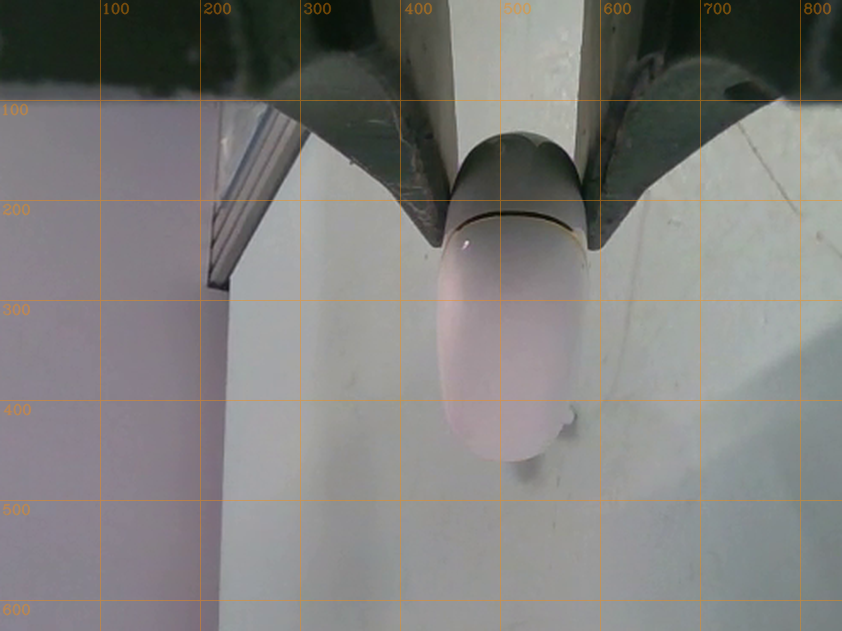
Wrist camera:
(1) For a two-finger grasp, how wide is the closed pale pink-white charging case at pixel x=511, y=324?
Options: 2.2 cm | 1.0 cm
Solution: 2.2 cm
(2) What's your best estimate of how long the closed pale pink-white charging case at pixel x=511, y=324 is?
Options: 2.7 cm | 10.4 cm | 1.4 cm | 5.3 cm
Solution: 5.3 cm
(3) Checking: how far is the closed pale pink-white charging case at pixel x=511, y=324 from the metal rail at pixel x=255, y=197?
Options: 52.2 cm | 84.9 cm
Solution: 52.2 cm
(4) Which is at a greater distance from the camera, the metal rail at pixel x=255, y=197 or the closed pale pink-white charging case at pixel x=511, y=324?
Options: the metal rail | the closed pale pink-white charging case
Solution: the metal rail
